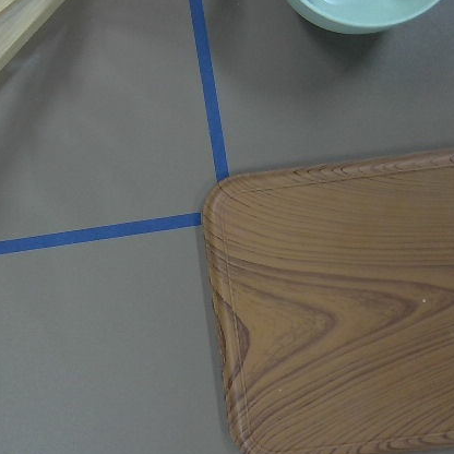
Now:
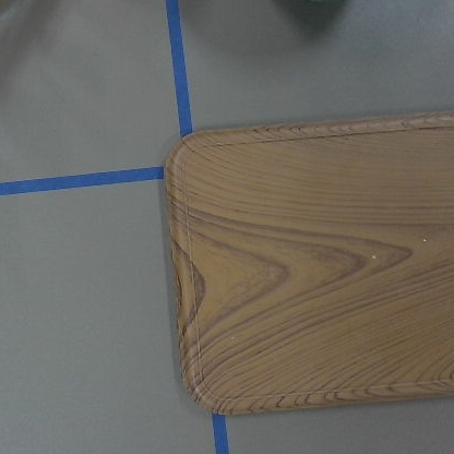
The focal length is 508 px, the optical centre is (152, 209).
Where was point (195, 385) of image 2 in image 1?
[244, 439]
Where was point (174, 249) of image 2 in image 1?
[215, 299]
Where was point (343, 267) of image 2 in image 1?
[392, 313]
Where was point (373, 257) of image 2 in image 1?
[424, 300]
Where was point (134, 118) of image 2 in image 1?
[168, 163]
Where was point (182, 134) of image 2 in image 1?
[218, 179]
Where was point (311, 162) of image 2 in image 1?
[355, 203]
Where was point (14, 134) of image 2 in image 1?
[45, 185]
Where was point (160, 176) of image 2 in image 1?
[198, 223]
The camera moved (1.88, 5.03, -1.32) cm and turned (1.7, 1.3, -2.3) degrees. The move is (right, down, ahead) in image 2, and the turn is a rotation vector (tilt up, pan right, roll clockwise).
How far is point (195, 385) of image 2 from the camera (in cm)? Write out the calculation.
In image 1: (244, 439)
Lens distortion: small
With the camera's turn undone = (244, 439) rotated by (-1.7, -1.3, 2.3) degrees = (224, 460)
Parallax in y = 460 − 385 = 75 px
Pixels from centre = 460 − 209 = 251 px
Depth = (focal length × move down − pixels from centre × move ahead) ÷ parallax = (508 × 5.03 − 251 × (-1.32)) ÷ 75 = (2555.24 − (-331.32)) ÷ 75 = 2886.56 ÷ 75 = 38.5 cm
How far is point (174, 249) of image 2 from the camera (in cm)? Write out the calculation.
In image 1: (215, 299)
Lens distortion: small
With the camera's turn undone = (215, 299) rotated by (-1.7, -1.3, 2.3) degrees = (200, 317)
Parallax in y = 317 − 249 = 68 px
Pixels from centre = 317 − 209 = 108 px
Depth = (focal length × move down − pixels from centre × move ahead) ÷ parallax = (508 × 5.03 − 108 × (-1.32)) ÷ 68 = (2555.24 − (-142.56)) ÷ 68 = 2697.8 ÷ 68 = 39.7 cm
